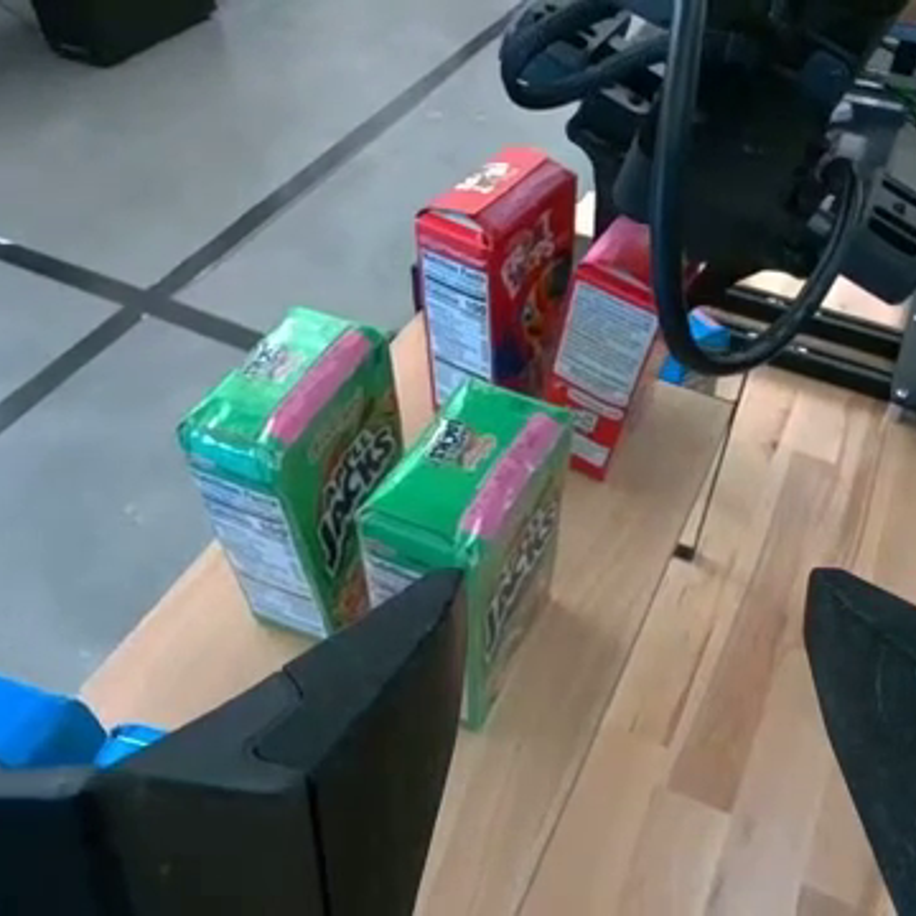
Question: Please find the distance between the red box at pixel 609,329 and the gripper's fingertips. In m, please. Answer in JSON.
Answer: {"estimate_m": 0.248}

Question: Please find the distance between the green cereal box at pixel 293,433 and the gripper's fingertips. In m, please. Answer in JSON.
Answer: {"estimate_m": 0.191}

